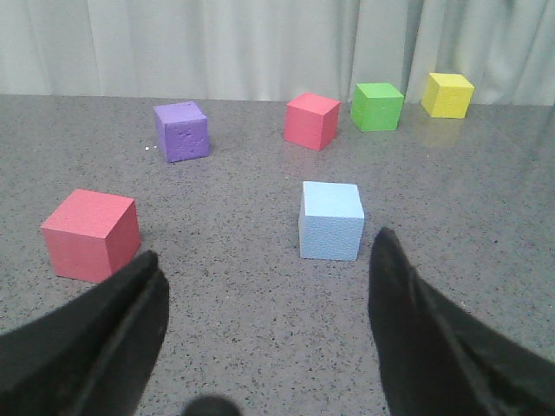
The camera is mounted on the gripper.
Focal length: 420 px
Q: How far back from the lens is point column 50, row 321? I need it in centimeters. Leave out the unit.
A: 7.4
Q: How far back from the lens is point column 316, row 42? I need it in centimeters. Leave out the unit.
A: 73.1
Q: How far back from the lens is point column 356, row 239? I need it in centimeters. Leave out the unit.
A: 43.3
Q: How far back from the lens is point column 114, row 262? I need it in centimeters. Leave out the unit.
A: 39.4
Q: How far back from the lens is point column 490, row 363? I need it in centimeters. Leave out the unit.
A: 6.8
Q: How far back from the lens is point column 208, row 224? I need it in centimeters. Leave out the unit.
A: 48.4
